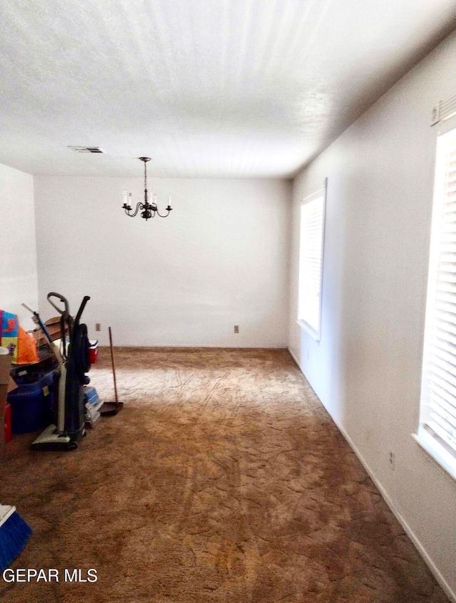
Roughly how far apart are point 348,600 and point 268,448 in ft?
4.58

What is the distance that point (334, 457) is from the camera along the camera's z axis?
3.01 metres

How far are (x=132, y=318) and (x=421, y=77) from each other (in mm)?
5002

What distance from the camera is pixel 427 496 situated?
198cm

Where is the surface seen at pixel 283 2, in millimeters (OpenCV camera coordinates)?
(224, -1198, 1590)

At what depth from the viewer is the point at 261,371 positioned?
512 cm

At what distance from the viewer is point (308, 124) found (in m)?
3.19

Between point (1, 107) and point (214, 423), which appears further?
point (214, 423)

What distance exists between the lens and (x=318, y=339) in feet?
13.8

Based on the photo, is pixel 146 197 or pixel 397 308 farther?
pixel 146 197

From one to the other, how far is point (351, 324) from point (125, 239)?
3971 millimetres

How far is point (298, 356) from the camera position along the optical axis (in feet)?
17.7

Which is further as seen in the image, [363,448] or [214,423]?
[214,423]

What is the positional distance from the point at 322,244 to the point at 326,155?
0.87 m

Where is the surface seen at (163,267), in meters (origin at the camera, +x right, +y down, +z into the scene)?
(-0.99, -0.52, 6.09)

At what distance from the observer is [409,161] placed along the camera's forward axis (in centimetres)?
222

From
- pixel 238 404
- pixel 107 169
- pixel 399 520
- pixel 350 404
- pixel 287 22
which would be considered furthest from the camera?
pixel 107 169

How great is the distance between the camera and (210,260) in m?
6.08

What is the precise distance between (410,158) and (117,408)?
127 inches

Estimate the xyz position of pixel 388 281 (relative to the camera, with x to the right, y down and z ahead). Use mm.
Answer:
(999, -124, 2469)

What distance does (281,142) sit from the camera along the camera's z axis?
373 centimetres

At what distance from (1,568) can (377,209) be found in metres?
2.93

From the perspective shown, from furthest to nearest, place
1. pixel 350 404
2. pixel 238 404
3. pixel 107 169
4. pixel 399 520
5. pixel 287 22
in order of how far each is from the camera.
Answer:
pixel 107 169
pixel 238 404
pixel 350 404
pixel 399 520
pixel 287 22
